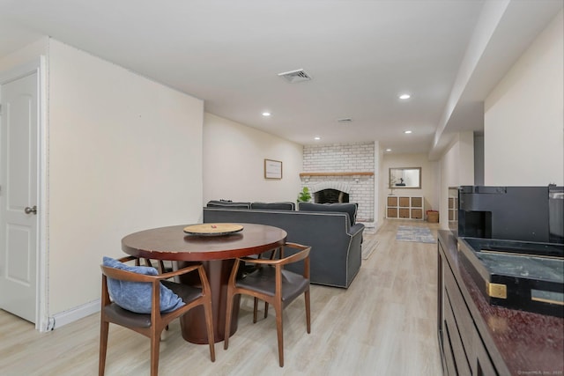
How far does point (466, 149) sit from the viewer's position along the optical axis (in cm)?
444

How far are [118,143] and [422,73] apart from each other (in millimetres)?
3147

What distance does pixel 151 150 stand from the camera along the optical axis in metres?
3.04

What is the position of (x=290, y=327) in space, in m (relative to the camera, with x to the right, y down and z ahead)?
(0.07, 1.13, 2.24)

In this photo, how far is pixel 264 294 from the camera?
5.89ft

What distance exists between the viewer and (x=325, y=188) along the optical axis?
7.82m

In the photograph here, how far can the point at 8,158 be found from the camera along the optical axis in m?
2.49

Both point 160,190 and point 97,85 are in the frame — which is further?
point 160,190

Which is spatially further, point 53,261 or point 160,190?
point 160,190

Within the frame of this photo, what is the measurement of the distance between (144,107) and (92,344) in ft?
7.32

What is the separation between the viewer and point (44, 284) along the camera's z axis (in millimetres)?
2213

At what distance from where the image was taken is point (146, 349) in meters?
1.93

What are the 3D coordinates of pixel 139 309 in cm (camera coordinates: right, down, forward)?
(-76, 65, 148)

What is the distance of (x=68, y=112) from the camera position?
234 centimetres

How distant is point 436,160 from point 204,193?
25.2ft

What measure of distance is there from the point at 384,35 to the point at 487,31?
68 centimetres

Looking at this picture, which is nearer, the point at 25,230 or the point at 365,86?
the point at 25,230

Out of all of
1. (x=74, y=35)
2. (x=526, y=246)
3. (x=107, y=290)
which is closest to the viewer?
(x=526, y=246)

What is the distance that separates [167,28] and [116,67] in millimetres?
969

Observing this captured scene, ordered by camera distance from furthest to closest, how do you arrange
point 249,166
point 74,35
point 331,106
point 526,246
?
1. point 249,166
2. point 331,106
3. point 74,35
4. point 526,246

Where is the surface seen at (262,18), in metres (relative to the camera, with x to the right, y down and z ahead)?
(-0.14, -1.19, 1.93)

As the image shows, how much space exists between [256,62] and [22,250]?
2647 millimetres

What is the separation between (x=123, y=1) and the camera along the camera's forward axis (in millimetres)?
1765
